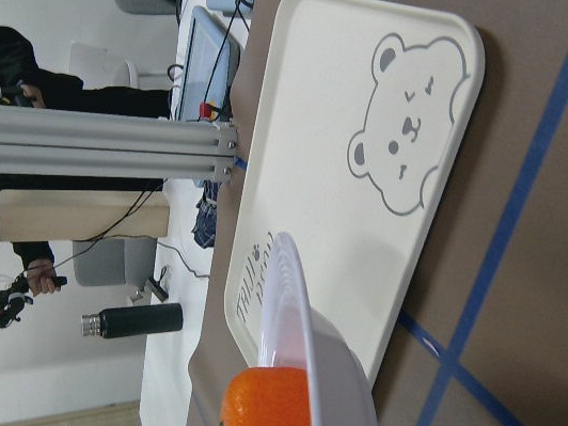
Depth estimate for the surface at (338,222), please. approximately 40.4 cm
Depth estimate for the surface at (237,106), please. approximately 59.2 cm
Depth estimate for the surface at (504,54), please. approximately 26.9 cm
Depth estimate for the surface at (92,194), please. approximately 127.2 cm
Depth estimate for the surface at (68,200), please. approximately 122.4 cm
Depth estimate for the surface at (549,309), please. approximately 24.5 cm
